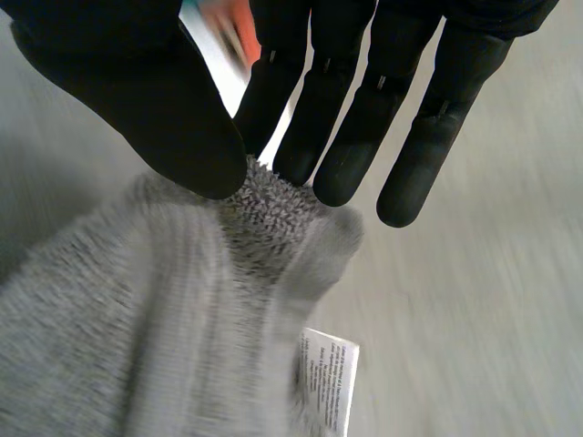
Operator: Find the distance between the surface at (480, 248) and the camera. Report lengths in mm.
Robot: About 562 mm from the camera.
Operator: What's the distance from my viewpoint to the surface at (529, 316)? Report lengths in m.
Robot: Approximately 0.508 m.
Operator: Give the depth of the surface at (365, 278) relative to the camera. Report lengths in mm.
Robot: Estimated at 623 mm.
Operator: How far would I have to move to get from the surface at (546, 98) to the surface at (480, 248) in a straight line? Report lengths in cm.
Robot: About 28.1 cm.
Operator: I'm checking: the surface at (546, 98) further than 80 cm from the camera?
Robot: No.
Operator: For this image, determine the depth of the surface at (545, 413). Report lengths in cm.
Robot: About 46.8 cm.
